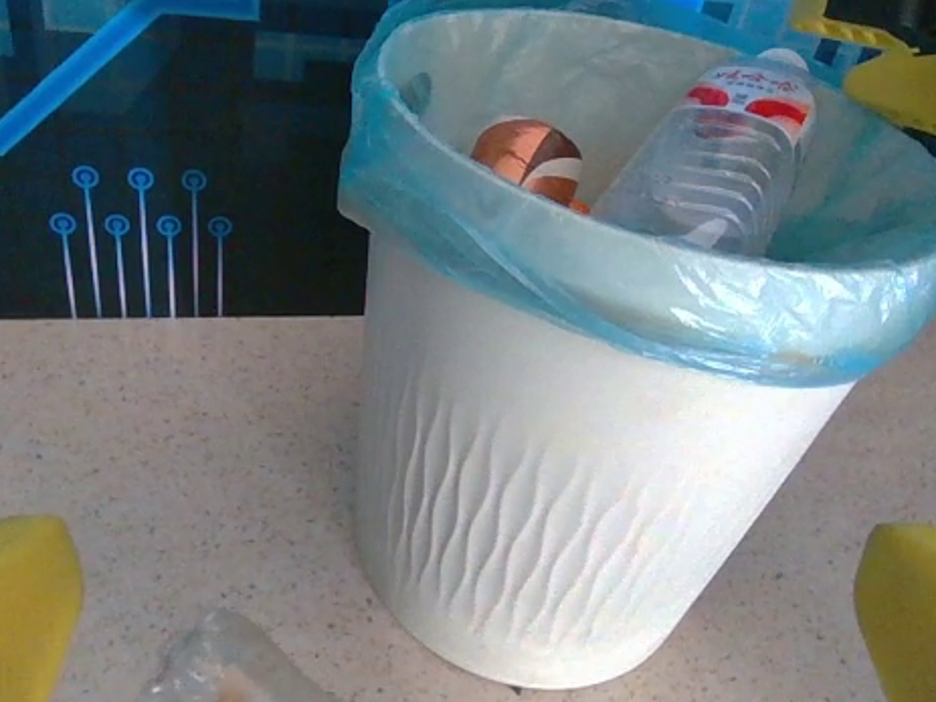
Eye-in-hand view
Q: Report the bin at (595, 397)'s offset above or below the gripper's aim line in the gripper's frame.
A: 10.3 centimeters down
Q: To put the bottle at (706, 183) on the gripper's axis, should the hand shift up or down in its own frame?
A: Down
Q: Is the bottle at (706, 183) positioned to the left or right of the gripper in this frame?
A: Right
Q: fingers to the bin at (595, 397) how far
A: Around 21.1 centimeters
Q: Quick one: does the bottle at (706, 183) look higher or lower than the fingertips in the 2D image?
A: Higher
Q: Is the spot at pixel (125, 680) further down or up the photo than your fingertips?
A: Down
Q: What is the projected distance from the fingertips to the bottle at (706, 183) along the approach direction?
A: Around 23.3 centimeters
